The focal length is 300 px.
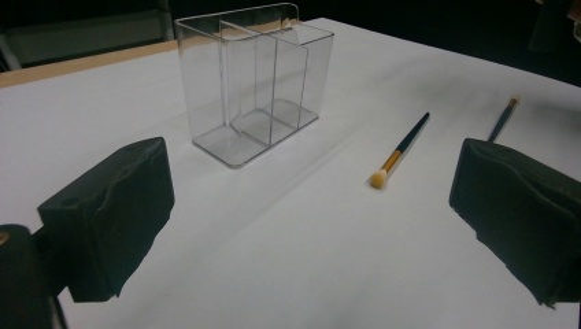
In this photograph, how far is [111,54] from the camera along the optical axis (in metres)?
0.47

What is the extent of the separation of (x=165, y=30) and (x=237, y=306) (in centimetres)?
199.7

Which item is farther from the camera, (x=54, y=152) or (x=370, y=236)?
(x=54, y=152)

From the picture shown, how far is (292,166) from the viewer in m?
0.25

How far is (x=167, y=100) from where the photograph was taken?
0.32 meters

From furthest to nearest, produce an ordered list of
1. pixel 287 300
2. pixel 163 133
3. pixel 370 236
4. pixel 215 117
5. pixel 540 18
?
1. pixel 540 18
2. pixel 163 133
3. pixel 215 117
4. pixel 370 236
5. pixel 287 300

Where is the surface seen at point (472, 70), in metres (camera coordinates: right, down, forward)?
(0.299, -0.155, 0.487)

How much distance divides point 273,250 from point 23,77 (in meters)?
0.42

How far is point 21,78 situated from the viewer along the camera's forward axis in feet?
1.23

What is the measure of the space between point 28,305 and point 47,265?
0.01 meters

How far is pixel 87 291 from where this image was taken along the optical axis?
6.0 centimetres

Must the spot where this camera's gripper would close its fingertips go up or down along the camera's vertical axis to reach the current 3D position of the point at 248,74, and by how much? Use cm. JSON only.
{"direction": "up", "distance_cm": 6.4}

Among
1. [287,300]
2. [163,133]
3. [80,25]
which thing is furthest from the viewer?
[80,25]

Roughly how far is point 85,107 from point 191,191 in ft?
0.57

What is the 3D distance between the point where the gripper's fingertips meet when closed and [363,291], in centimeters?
9.8

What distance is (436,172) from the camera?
0.875 ft

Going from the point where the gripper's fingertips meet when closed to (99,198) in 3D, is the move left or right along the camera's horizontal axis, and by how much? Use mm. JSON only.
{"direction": "left", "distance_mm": 48}

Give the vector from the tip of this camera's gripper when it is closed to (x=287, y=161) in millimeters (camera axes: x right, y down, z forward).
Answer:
(-13, -5, 147)

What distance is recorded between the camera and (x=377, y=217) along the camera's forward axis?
8.53 inches

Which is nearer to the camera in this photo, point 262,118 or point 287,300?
point 287,300

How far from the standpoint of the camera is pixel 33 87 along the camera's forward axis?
321mm

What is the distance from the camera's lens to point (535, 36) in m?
0.33

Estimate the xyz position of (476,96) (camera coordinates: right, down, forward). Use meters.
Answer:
(0.255, -0.094, 0.405)

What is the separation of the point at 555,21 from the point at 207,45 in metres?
0.36

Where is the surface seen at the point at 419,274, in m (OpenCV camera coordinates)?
(0.080, 0.068, 0.182)

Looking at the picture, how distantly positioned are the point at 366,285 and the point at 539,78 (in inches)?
20.45

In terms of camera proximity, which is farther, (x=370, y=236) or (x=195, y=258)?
(x=370, y=236)
